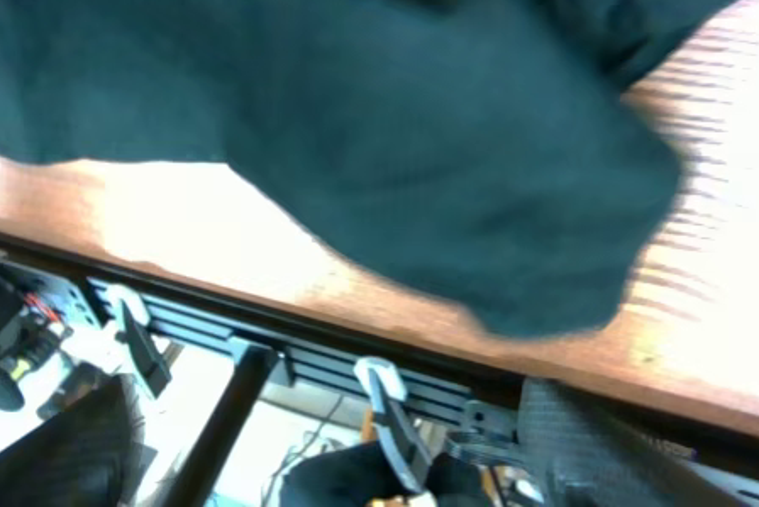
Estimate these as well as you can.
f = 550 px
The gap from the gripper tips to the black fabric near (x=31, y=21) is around 25.6 cm.
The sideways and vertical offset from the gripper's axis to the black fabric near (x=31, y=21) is 15.2 cm to the left and 4.1 cm up.
